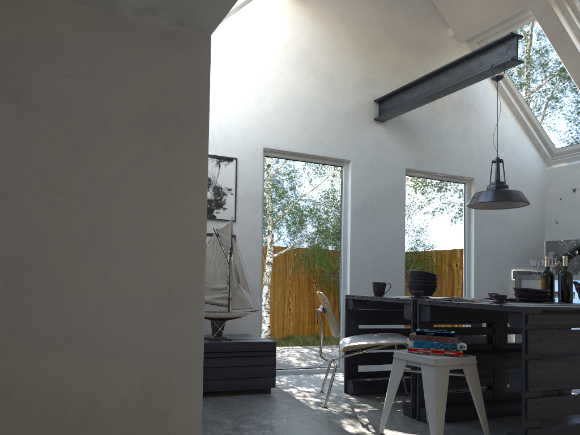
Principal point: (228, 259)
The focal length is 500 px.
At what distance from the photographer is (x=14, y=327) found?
214cm

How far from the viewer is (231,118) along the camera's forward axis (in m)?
4.51

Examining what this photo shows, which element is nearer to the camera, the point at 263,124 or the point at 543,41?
the point at 263,124

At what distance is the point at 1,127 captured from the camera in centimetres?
214

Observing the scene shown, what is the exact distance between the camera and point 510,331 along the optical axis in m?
3.59

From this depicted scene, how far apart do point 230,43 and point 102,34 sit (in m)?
2.47

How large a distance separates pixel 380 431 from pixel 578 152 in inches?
190

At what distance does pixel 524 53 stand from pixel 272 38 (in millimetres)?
2892

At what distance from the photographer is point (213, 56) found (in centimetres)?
446

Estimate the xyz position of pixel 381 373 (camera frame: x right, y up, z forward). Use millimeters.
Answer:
(1266, -951, 4142)

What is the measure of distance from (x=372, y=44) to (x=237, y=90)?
5.51 ft

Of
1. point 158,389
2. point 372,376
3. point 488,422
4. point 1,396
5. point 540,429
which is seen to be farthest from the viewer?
point 372,376

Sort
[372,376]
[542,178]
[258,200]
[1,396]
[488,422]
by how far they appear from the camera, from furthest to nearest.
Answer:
1. [542,178]
2. [258,200]
3. [372,376]
4. [488,422]
5. [1,396]

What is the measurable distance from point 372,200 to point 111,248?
3.47 meters

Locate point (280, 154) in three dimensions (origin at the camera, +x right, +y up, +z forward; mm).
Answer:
(508, 1007, 4755)

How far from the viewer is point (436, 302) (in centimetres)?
313

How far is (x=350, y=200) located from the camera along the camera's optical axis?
16.3 feet

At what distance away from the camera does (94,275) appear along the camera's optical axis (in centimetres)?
227

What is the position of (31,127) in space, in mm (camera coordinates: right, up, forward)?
(-866, 586, 2189)

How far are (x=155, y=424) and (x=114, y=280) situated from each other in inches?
28.1

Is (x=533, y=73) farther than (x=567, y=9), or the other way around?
(x=533, y=73)

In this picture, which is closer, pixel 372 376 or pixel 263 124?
pixel 372 376

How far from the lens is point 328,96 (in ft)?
16.1
